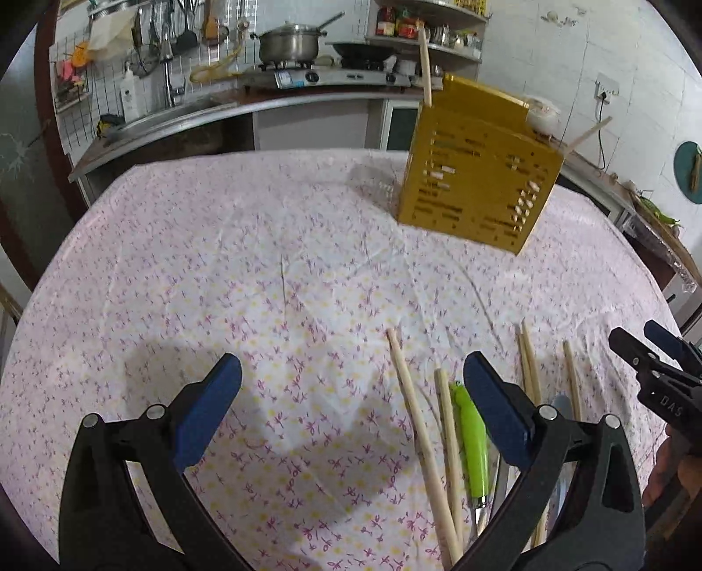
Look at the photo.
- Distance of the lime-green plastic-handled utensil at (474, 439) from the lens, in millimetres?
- The depth is 132 millimetres.
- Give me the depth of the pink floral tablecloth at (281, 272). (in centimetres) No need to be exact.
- Roughly 21 centimetres.
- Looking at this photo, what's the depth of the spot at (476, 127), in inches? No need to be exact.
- That's 8 inches.
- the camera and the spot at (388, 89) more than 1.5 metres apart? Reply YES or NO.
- NO
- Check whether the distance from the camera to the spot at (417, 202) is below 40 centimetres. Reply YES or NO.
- YES
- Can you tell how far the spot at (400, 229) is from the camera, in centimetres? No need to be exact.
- Roughly 27 centimetres.
